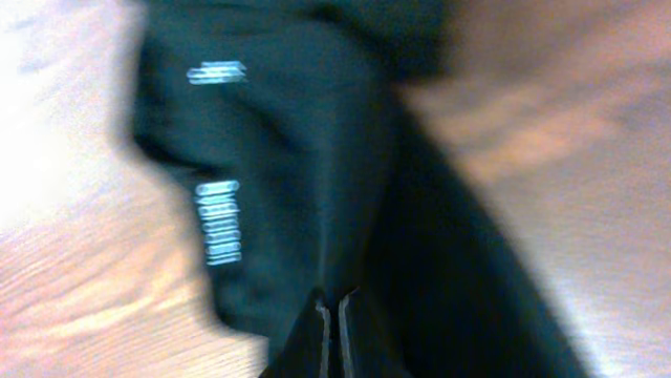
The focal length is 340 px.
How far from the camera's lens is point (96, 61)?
0.271 m

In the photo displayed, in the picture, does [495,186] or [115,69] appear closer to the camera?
[495,186]

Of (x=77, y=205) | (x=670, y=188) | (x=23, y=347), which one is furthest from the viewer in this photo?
(x=23, y=347)

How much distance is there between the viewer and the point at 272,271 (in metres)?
0.214

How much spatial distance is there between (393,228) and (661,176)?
114 mm

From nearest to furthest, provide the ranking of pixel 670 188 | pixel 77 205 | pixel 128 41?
pixel 670 188 < pixel 128 41 < pixel 77 205

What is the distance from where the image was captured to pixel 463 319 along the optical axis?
0.566 ft

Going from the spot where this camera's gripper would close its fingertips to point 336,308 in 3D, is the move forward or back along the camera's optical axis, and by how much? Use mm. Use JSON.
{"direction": "back", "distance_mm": 17}

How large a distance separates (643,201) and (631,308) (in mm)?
47

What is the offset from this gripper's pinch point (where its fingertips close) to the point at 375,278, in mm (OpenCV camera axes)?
(24, 15, 92)

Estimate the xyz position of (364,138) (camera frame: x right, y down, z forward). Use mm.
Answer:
(17, -26, 179)

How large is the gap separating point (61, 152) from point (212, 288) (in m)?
0.198

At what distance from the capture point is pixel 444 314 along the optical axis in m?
0.176

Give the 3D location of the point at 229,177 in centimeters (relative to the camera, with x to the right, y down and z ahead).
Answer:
(-6.6, -0.6, 21.8)

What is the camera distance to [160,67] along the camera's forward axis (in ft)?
0.776

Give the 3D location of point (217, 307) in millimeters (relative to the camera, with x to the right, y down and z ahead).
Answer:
(-81, 85, 240)

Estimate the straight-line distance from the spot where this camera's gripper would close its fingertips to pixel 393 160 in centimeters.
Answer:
10.3

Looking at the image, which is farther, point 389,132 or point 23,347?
point 23,347

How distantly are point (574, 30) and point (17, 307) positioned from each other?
525 mm

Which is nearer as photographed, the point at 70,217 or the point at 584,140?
the point at 584,140

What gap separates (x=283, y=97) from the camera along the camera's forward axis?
0.195m

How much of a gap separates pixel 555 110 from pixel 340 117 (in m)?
0.100

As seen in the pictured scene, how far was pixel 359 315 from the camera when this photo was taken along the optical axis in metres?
0.073

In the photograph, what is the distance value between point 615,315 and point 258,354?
0.203 m

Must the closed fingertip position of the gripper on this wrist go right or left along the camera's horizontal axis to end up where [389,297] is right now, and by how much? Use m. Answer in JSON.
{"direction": "right", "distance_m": 0.031}

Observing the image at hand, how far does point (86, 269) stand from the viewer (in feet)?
0.996

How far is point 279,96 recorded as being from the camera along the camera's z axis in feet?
0.643
